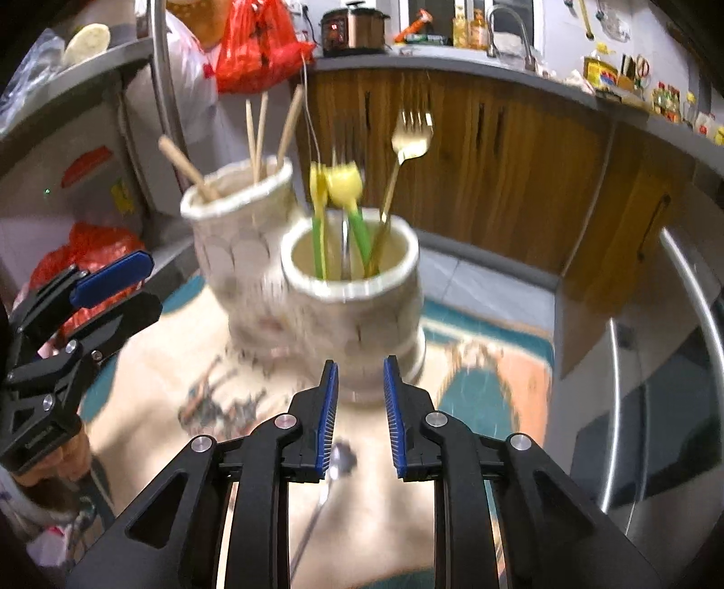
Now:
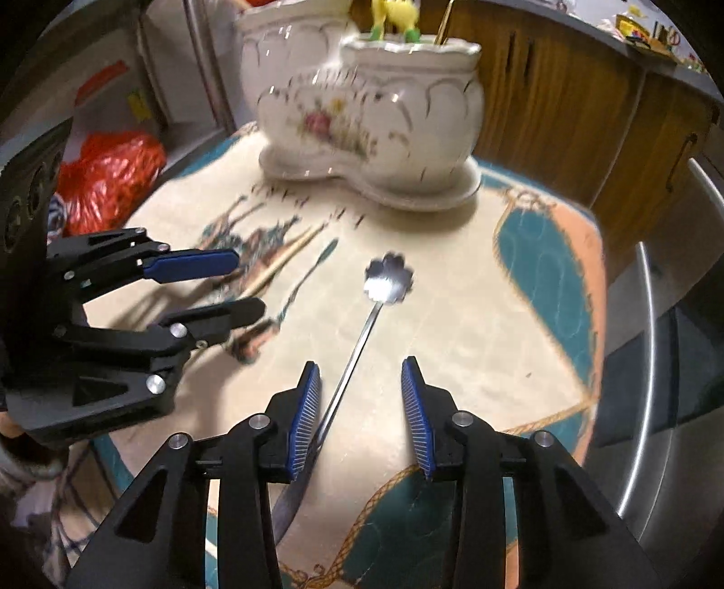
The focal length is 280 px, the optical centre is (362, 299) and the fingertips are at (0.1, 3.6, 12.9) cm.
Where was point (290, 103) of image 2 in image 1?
[243, 306]
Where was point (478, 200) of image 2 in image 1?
[423, 365]
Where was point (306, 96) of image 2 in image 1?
[256, 302]
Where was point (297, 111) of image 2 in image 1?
[250, 314]
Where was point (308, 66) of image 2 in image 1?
[253, 275]
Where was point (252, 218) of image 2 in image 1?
[229, 385]
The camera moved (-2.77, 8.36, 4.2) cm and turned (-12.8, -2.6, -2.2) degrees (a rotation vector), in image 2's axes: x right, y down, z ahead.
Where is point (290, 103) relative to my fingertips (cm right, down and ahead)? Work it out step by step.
Match in image 1: (243, 306)
Lens distortion: too large to triangulate
Depth by eye: about 13.9 cm
Right of the camera: about -4.5 cm
Down from the camera: about -12.3 cm
Offset = (right, down, depth) - fingertips = (-4.5, -12.3, 13.9) - (0.1, 3.6, 12.9) = (-4.6, -15.9, 1.0) cm
Is that point where the fingertips would close? no
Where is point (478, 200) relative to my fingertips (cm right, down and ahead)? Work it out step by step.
Match in image 1: (423, 365)
Lens distortion: too large to triangulate
Depth by eye: about 19.7 cm
Right of the camera: about 9.1 cm
Down from the camera: about -7.8 cm
Offset = (right, down, depth) - fingertips = (9.1, -7.8, 19.7) - (0.1, 3.6, 12.9) = (9.0, -11.4, 6.8) cm
Is that point where the fingertips would close? no
